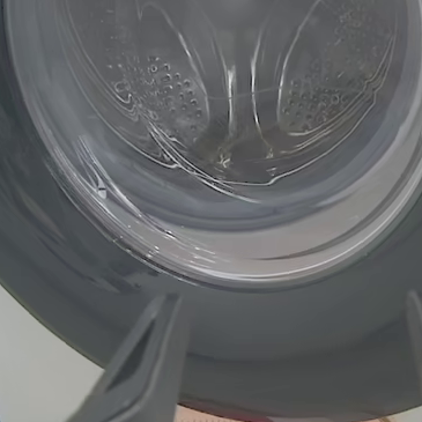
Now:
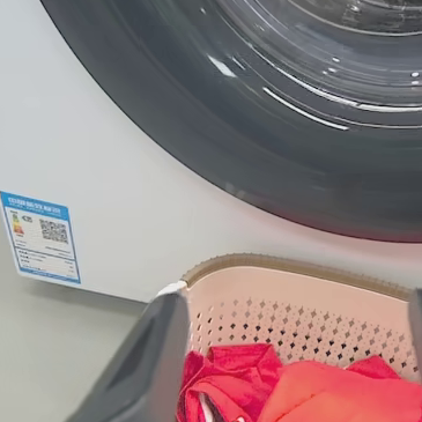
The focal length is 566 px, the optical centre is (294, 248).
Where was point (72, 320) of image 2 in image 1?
out of view
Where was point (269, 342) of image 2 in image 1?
out of view
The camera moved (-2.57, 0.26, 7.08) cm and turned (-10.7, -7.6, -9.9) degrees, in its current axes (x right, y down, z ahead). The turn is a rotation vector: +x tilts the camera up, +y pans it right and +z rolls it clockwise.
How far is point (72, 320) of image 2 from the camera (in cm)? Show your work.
In image 1: out of view, so can't triangulate
Depth ≈ 53.9 cm
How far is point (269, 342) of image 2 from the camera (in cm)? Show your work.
In image 1: out of view, so can't triangulate
Depth ≈ 50.2 cm
